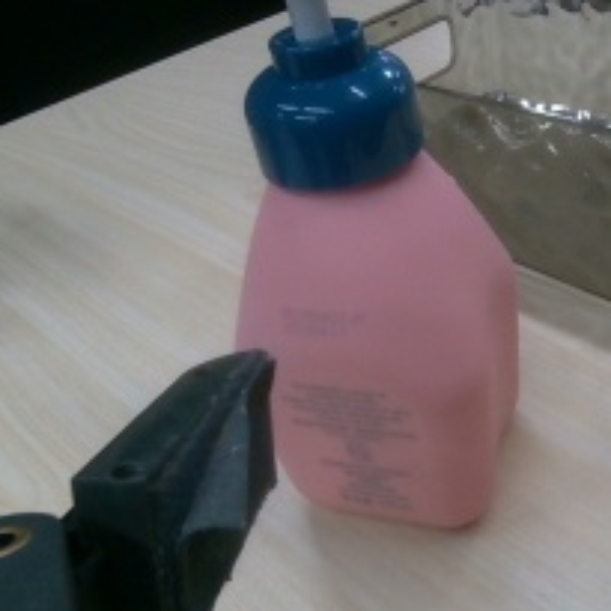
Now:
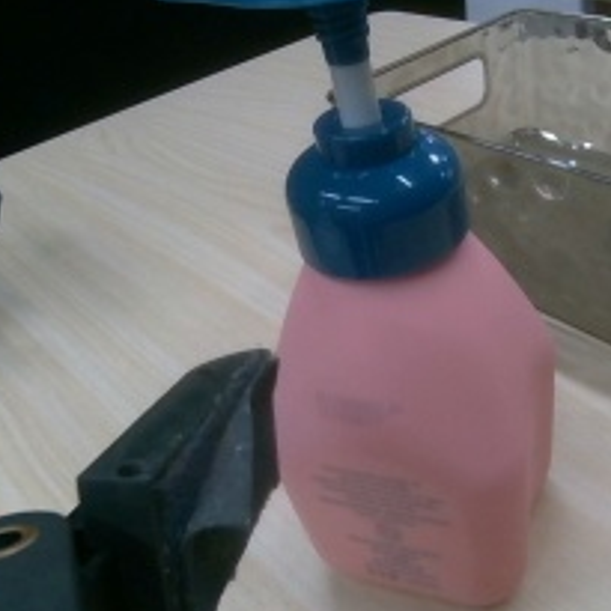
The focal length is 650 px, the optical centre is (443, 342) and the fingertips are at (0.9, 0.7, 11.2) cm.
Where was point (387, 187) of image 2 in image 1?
[341, 97]
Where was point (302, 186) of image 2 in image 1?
[260, 102]
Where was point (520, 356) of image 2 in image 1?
[478, 273]
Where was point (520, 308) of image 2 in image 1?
[478, 227]
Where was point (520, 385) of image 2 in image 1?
[478, 300]
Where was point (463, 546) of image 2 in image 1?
[430, 462]
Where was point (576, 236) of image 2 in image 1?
[543, 185]
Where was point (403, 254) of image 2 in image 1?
[358, 165]
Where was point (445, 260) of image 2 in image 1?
[400, 173]
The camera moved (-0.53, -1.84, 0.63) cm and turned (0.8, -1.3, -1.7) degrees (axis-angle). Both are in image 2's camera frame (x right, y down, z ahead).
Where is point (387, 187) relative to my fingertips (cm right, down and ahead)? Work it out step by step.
Match in image 1: (341, 97)
Lens distortion: small
Without the rotation = (341, 97) rotated by (-0.8, 1.3, 1.7) degrees = (364, 105)
Disparity in y = 105 − 187 = -82 px
Pixels from centre = 105 − 342 = -237 px
Depth = (focal length × move down − pixels from centre × move ahead) / disparity = (650 × (-1.84) − (-237) × 0.63) / (-82) = (-1196 − (-149.31)) / (-82) = -1046.69 / (-82) = 12.8 cm
Right of the camera = (x − centre x) × depth / focal length = (387 − 443) × 12.8 / 650 = -1.1 cm
Down from the camera = (y − centre y) × depth / focal length = (187 − 342) × 12.8 / 650 = -3.1 cm
From the fingertips = (right, down, depth) − fingertips = (-1.1, -3.1, 12.8) − (0.9, 0.7, 11.2) = (-2.0, -3.8, 1.6) cm
Between the fingers? no
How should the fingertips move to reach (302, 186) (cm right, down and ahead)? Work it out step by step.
Match in image 1: (260, 102)
Lens distortion: small
Without the rotation = (260, 102) rotated by (-0.8, 1.3, 1.7) degrees = (284, 109)
Disparity in y = 109 − 186 = -77 px
Pixels from centre = 109 − 342 = -233 px
Depth = (focal length × move down − pixels from centre × move ahead) / disparity = (650 × (-1.84) − (-233) × 0.63) / (-77) = (-1196 − (-146.79)) / (-77) = -1049.21 / (-77) = 13.6 cm
Right of the camera = (x − centre x) × depth / focal length = (302 − 443) × 13.6 / 650 = -3.0 cm
Down from the camera = (y − centre y) × depth / focal length = (186 − 342) × 13.6 / 650 = -3.3 cm
From the fingertips = (right, down, depth) − fingertips = (-3.0, -3.3, 13.6) − (0.9, 0.7, 11.2) = (-3.9, -4.0, 2.4) cm
Between the fingers? no
